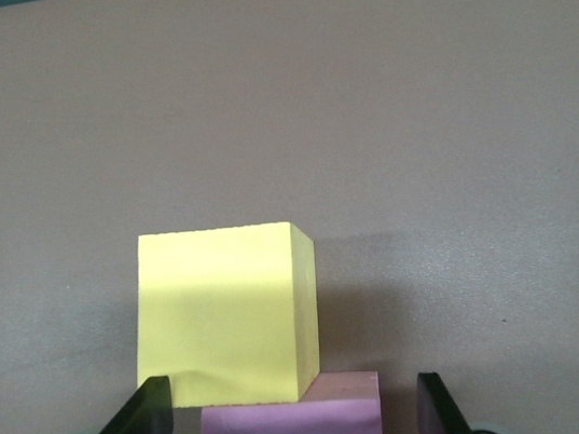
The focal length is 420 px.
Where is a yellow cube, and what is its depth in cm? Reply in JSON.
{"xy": [228, 309], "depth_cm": 15.0}
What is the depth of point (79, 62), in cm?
24.3
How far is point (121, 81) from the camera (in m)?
0.237
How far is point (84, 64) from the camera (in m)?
0.242
